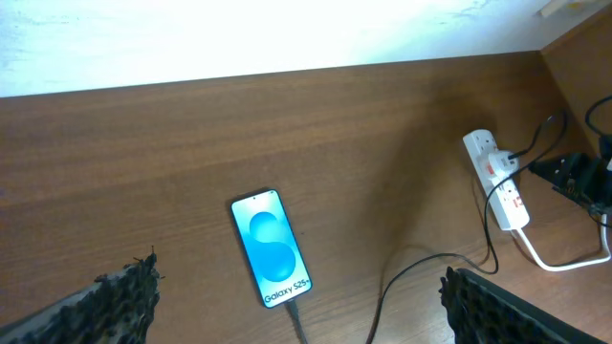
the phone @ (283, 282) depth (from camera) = 44.0 centimeters.
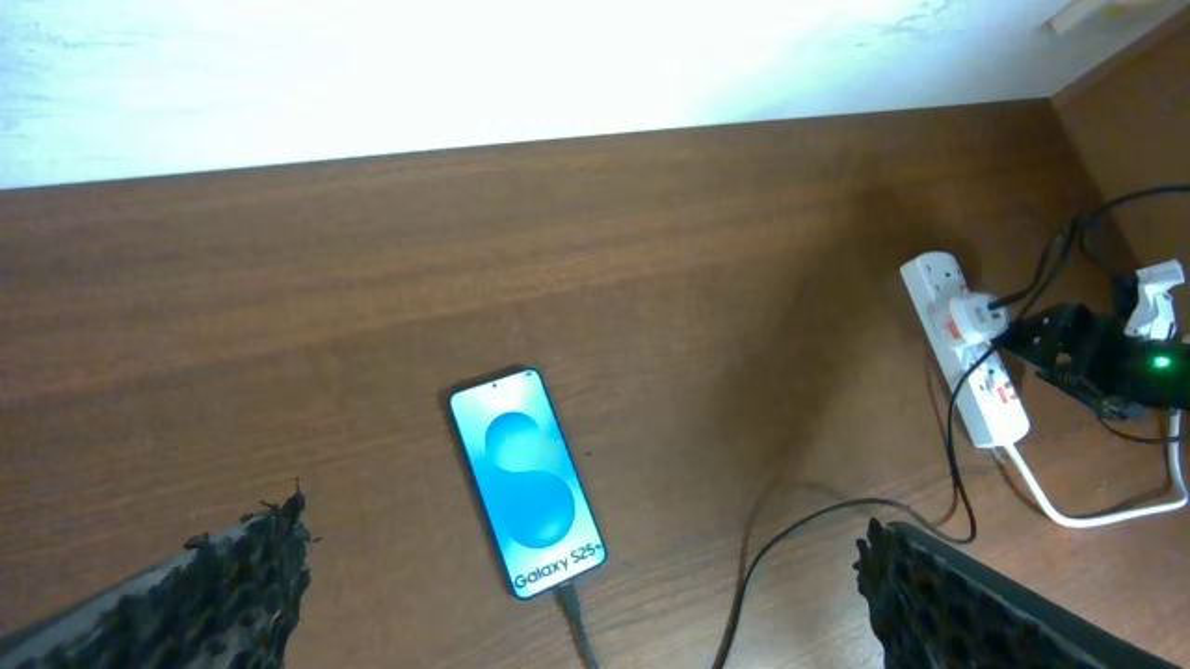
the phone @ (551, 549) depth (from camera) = 44.0 centimeters.
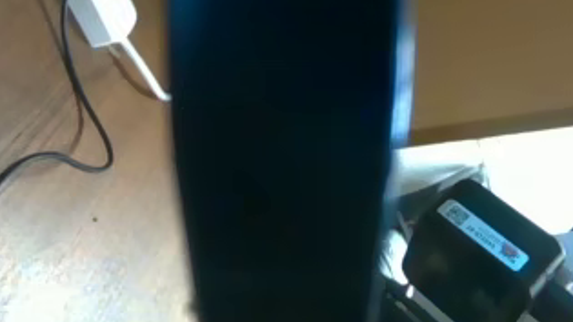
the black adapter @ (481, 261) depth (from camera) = 18.9 centimeters.
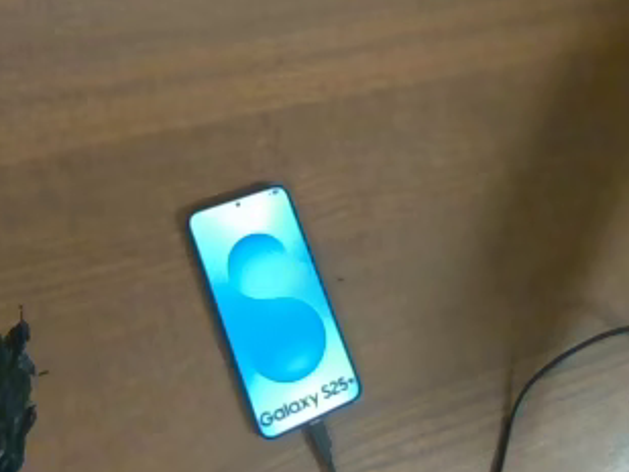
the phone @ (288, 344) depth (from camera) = 44.6 centimeters.
